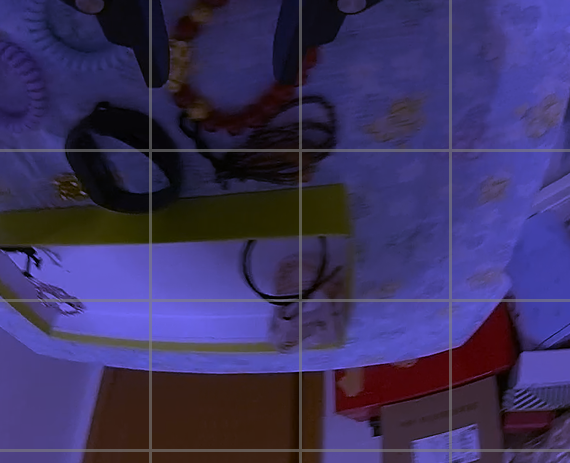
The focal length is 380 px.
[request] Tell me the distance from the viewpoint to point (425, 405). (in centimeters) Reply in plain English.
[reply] It's about 67.0 centimetres away.
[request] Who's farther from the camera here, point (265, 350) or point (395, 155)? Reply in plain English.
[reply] Point (265, 350) sits farther back.
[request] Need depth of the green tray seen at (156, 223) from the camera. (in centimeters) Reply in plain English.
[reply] About 19.2 centimetres from the camera.
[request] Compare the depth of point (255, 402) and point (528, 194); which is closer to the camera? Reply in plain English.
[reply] The closer one is point (528, 194).
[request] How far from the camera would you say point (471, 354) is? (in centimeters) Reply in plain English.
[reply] 66.2 centimetres, roughly.
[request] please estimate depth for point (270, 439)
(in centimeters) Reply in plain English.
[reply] It's 89.9 centimetres away.
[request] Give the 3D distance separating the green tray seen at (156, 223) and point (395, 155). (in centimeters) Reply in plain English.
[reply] approx 12.9 centimetres
